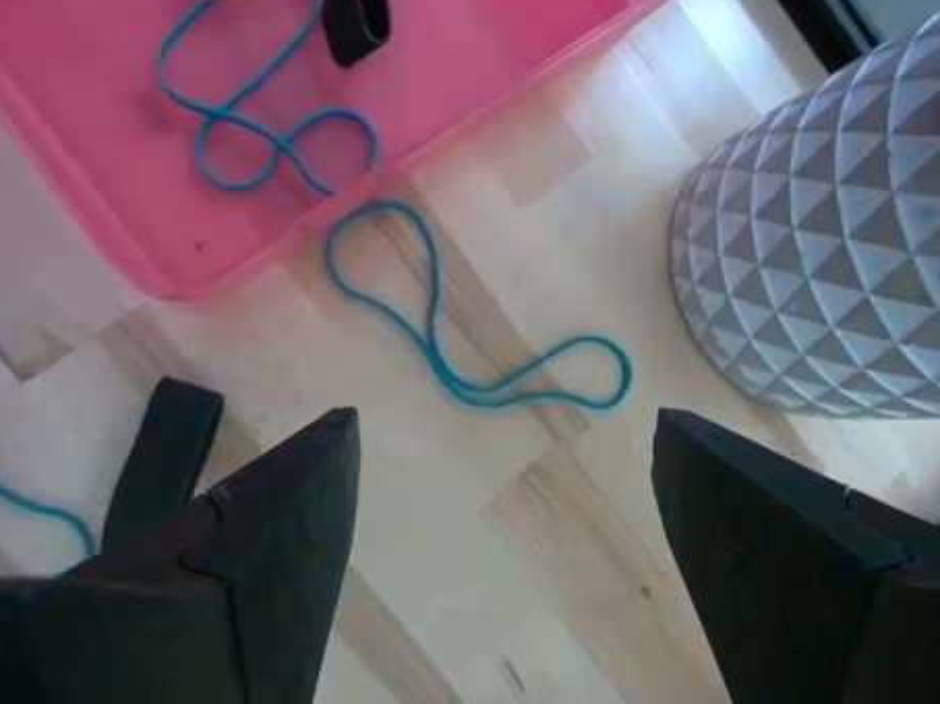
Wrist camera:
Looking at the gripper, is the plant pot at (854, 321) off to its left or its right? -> right
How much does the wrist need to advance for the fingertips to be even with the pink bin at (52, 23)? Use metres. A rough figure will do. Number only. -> 0.15
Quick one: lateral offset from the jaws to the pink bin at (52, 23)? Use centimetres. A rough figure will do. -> left 15
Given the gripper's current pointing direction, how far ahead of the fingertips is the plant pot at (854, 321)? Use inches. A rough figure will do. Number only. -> 4
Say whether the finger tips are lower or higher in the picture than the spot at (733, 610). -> higher
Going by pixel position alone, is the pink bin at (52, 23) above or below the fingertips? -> above
